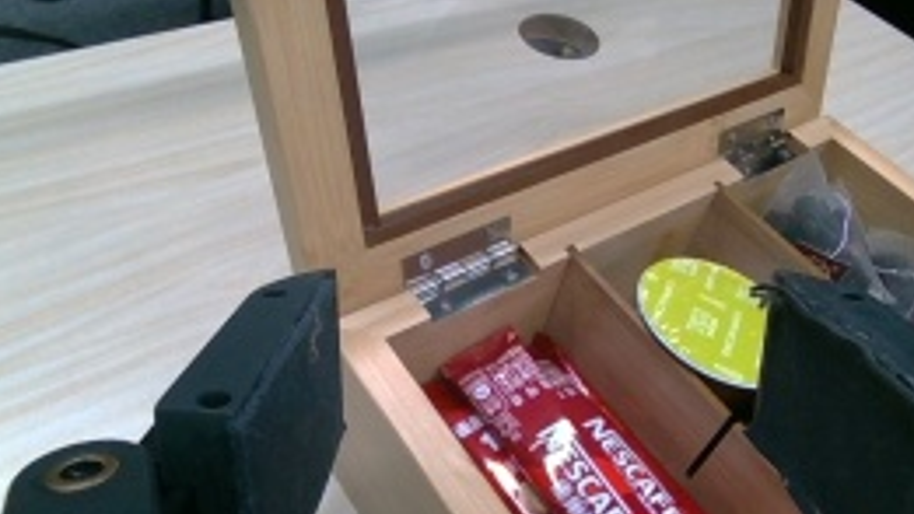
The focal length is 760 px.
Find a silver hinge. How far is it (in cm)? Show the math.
Position in the image: (457, 274)
Edges: (452, 237), (480, 298)
Size in the image = √((480 − 452)² + (298 − 237)²) = 67 px
Physical size ≈ 1.9 cm
Depth = focal length × physical size ÷ size in the image = 760 × 1.9 ÷ 67 = 21.6 cm
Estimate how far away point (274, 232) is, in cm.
32.1
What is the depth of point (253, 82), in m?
0.175
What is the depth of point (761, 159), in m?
0.286
